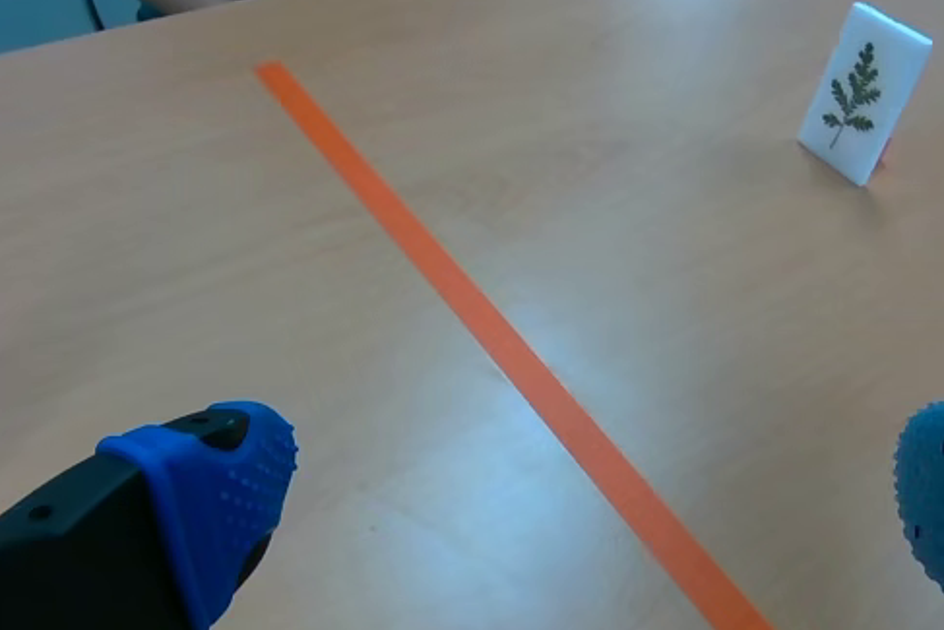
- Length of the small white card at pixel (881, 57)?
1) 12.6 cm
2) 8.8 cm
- 2
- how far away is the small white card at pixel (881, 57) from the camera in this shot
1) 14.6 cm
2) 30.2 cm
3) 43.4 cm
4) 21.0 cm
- 3
